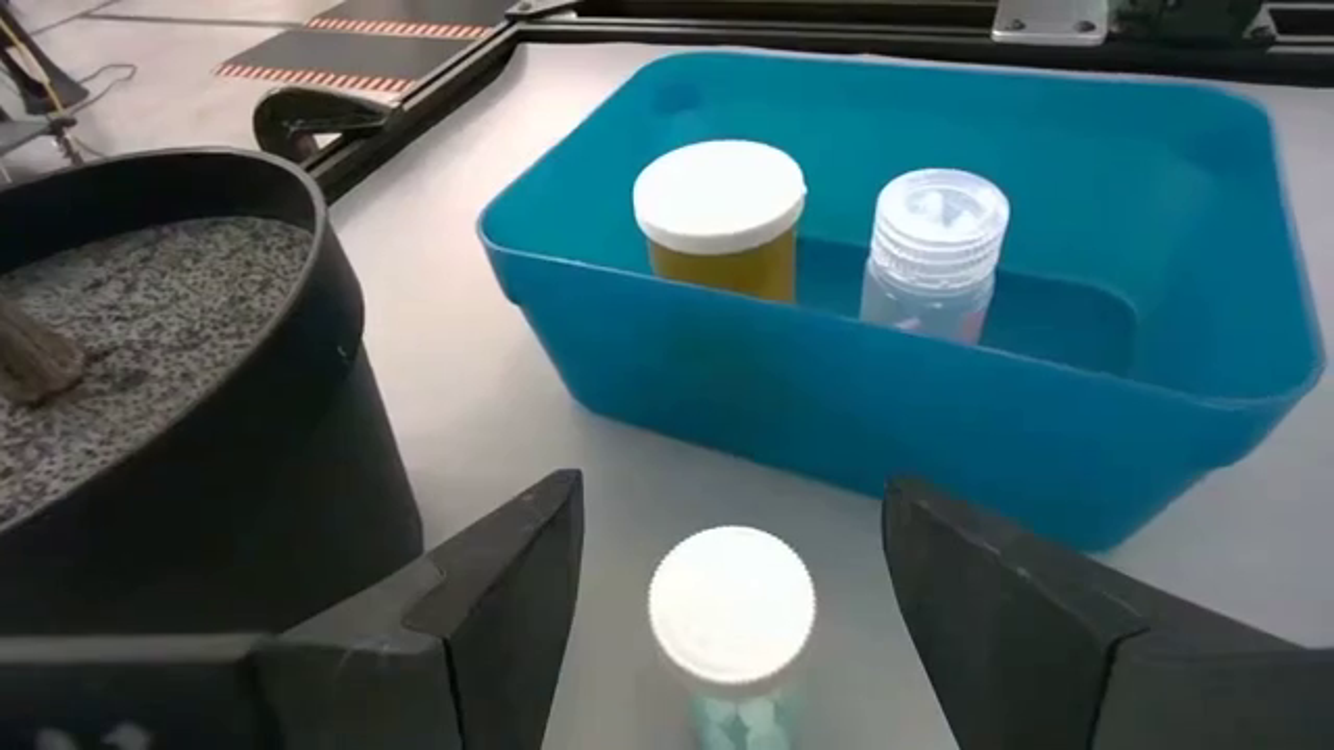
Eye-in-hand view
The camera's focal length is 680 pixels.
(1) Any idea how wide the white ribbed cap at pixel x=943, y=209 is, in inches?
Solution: Maybe 1.2 in.
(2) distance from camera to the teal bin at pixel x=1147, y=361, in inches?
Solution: Close to 7.8 in.
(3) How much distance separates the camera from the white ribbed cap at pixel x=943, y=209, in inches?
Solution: About 6.6 in.
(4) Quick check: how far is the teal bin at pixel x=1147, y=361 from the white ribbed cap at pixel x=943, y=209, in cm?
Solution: Around 8.8 cm, point to point.
